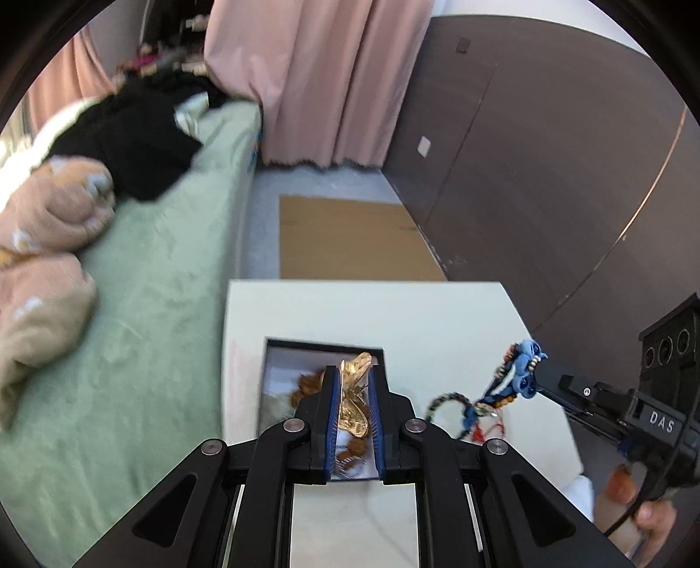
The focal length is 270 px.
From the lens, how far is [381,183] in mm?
1574

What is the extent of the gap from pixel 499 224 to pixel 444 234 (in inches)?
13.06

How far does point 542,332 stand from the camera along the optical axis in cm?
66.4

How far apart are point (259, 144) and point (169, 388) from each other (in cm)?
135.4

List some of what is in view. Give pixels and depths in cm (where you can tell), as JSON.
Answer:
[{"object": "open box", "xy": [271, 372]}, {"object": "gold ornament", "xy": [355, 396], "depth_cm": 12.7}, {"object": "white table", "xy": [438, 323], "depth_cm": 35.3}]

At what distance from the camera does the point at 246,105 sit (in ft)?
2.90

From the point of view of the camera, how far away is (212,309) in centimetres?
29.5

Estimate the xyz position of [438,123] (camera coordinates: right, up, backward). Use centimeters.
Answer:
(41.8, 87.5, -104.2)

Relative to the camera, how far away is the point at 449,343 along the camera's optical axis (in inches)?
13.21

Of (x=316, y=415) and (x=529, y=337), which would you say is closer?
(x=316, y=415)

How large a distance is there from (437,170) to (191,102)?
43.37 inches

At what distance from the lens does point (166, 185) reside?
41.4cm

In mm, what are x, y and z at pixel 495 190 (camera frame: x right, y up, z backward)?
(514, 407, -803)

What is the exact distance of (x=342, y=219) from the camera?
1236 mm

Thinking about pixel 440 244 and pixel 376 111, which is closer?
pixel 440 244

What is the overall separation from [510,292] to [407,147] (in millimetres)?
1039

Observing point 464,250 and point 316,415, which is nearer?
point 316,415

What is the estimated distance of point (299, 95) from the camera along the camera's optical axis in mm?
1031
